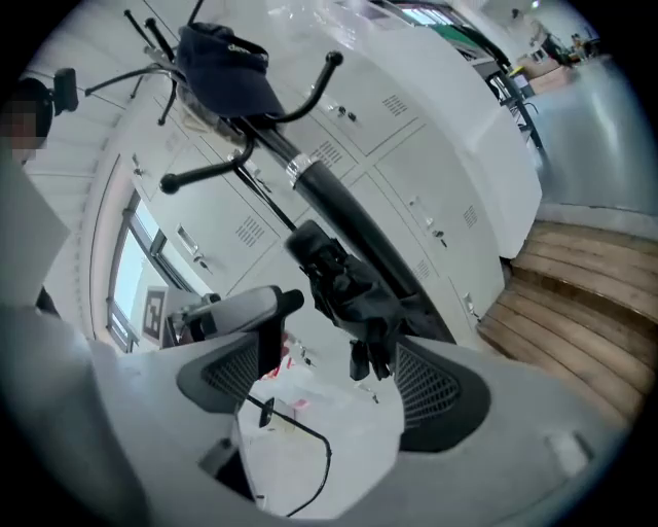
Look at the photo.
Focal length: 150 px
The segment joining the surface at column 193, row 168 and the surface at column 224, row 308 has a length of 495 millimeters.
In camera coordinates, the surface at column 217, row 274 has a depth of 412 millimeters.
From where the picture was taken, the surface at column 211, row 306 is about 113 millimeters away.
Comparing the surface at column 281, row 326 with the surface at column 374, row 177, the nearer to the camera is the surface at column 281, row 326.
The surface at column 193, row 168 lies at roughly 335 millimeters from the camera.
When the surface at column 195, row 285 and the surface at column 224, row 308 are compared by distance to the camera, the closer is the surface at column 224, row 308.
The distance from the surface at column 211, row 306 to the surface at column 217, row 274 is 377 millimeters.
